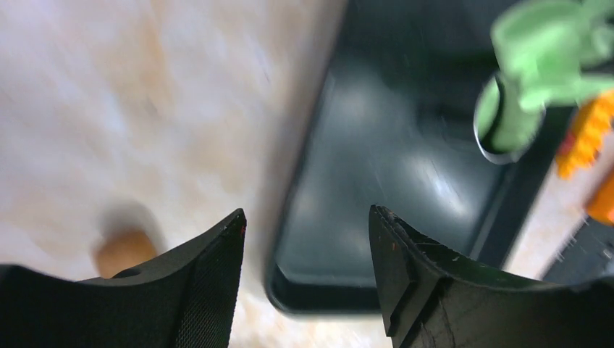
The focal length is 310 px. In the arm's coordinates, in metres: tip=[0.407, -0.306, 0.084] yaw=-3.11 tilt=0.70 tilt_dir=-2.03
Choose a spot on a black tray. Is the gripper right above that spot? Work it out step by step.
Black tray: pixel (391, 152)
Where the gripper would land: (277, 180)
Offset right in the picture: about 0.088 m
Offset up in the picture: about 0.012 m
Picture right, in the arm's axes = (cos(yaw), sin(yaw)) = (cos(-3.11), sin(-3.11)) = (-1.000, -0.032)
Picture up, in the arm's axes = (-sin(yaw), cos(yaw)) = (0.032, -1.000)
Move = offset right * picture right + offset up * picture up = 0.088 * (-1.000, -0.032) + 0.012 * (0.032, -1.000) = (-0.088, -0.015) m
New position = tip + move = (0.407, -0.306) + (-0.088, -0.015) = (0.319, -0.321) m
Length of the move = sqrt((-0.088)^2 + (-0.015)^2) = 0.089 m
Lined up (within 0.02 m)? 0.089 >= 0.02, so no
